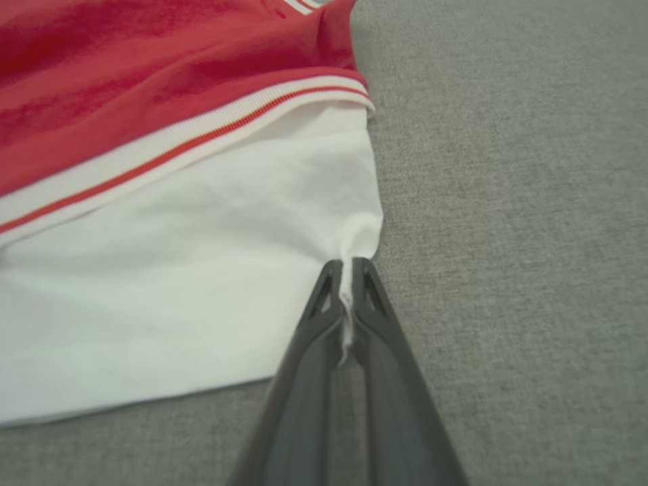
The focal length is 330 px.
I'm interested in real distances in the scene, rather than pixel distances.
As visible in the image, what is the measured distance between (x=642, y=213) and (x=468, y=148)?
61 mm

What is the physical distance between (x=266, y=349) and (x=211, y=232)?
0.130 ft

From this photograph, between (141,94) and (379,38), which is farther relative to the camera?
(379,38)

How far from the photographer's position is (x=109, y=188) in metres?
0.114

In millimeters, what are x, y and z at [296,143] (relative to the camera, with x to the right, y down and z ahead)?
(-9, -33, 111)

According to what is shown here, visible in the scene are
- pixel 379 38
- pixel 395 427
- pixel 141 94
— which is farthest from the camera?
pixel 379 38

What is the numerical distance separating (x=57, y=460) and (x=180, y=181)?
0.083 metres

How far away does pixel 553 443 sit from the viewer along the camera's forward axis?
0.077 m

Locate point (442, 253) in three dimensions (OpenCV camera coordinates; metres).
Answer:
(0.037, 0.003, 0.103)

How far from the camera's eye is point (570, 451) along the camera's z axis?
0.075m

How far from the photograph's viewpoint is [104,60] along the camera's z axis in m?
0.163

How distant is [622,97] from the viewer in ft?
0.446

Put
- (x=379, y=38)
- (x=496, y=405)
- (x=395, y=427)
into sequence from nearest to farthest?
1. (x=395, y=427)
2. (x=496, y=405)
3. (x=379, y=38)

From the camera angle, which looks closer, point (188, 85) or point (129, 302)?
point (129, 302)

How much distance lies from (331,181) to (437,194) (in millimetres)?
37

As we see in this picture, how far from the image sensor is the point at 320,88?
0.125 meters

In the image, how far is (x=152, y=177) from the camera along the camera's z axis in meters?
0.115

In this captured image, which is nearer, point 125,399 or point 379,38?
point 125,399

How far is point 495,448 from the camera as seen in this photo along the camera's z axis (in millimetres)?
78

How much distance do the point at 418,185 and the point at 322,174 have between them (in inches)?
1.39

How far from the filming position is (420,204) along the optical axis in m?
0.113

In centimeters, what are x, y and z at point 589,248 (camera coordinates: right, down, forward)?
(8.3, 0.2, 10.0)

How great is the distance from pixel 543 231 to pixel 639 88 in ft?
0.338
